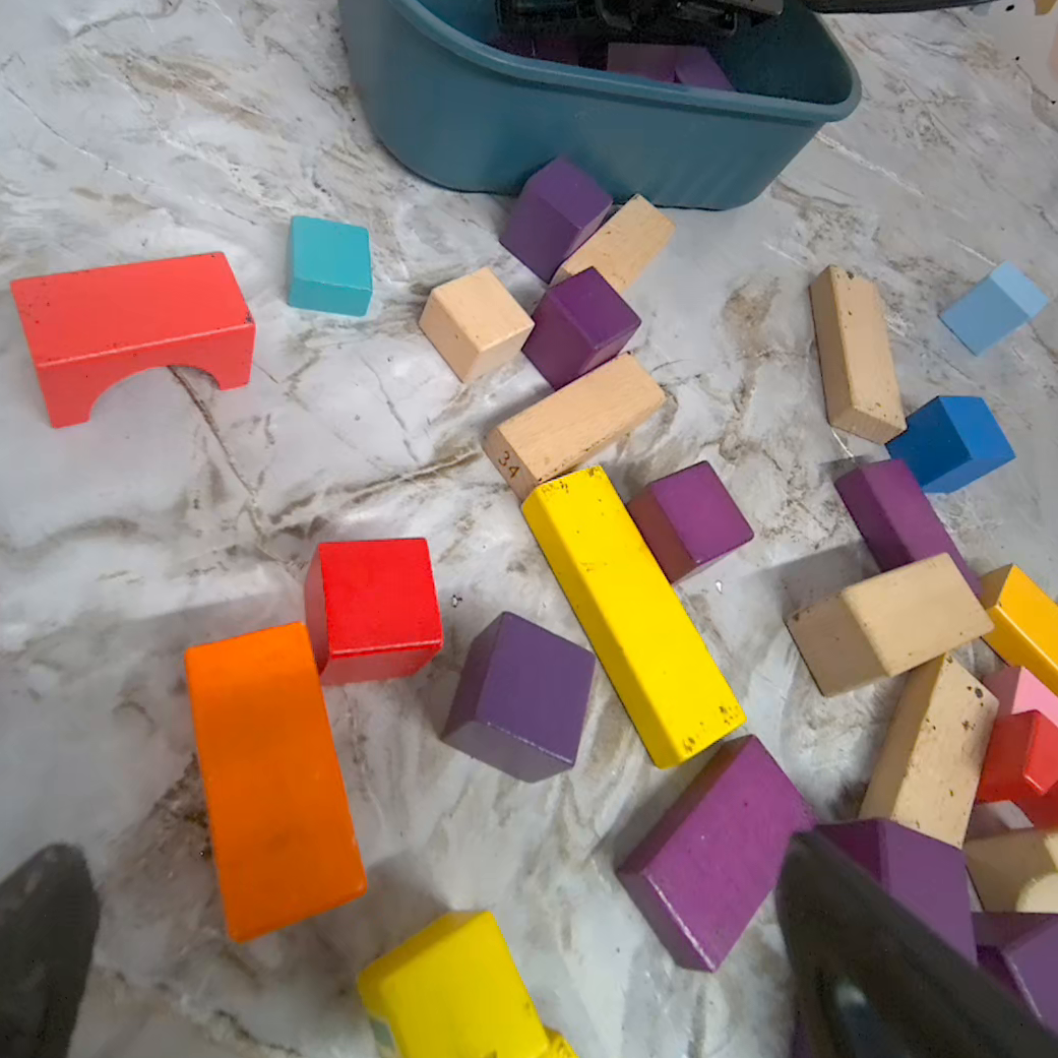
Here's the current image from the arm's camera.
The estimated width of the orange bar located at column 268, row 760 is 0.029 m.
